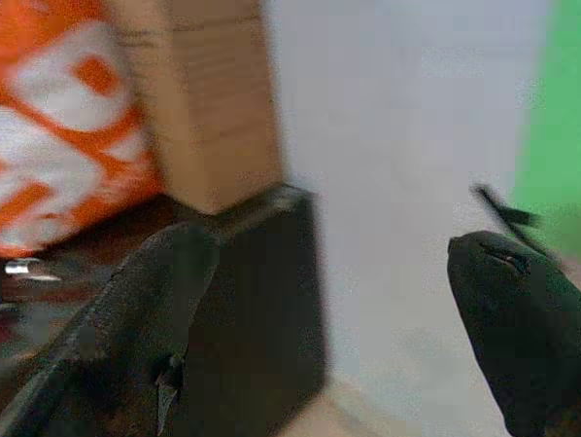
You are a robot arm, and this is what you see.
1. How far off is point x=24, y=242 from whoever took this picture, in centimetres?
Roughly 59.9 centimetres.
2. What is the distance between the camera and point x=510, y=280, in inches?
It's about 2.9 inches away.
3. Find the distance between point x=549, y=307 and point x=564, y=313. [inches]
Roughly 0.1 inches in a straight line.
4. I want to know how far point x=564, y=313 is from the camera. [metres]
The depth is 0.064 metres.
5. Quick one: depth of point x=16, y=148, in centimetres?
Depth: 55.3 centimetres.
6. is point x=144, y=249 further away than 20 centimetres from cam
No
